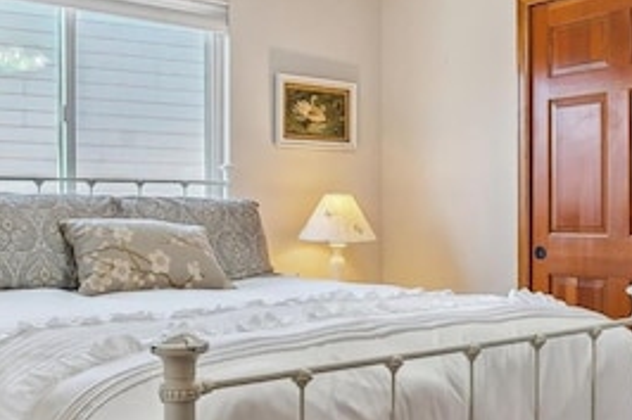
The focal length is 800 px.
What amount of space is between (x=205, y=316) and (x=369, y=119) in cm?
260

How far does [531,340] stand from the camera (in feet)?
5.62

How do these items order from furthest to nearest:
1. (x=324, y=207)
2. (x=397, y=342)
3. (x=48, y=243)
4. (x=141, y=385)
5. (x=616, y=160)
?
1. (x=324, y=207)
2. (x=616, y=160)
3. (x=48, y=243)
4. (x=397, y=342)
5. (x=141, y=385)

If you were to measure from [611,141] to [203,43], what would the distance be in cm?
189

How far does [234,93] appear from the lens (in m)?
3.81

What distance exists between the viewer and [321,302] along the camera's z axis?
2191mm

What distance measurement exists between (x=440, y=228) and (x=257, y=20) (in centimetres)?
137

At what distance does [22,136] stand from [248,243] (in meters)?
1.03

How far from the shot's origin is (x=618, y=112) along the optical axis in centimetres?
328

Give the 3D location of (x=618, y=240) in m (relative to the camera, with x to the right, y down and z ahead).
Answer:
(1.22, 0.13, 3.27)

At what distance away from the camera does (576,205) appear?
3.44 m

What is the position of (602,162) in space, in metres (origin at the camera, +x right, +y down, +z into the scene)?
(1.18, -0.19, 3.33)

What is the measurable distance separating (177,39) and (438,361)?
2567 mm

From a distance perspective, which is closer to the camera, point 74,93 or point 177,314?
point 177,314

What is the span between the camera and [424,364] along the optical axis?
1.59m

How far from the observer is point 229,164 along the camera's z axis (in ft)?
12.3

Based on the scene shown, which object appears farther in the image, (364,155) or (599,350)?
(364,155)

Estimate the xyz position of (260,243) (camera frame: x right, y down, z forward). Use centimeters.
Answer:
(-23, 14, 333)

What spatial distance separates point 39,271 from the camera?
267 centimetres

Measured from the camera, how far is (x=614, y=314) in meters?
3.30

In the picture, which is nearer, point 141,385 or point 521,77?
point 141,385

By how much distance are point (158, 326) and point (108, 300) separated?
708 mm

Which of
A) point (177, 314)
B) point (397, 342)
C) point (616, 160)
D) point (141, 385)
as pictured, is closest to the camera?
point (141, 385)
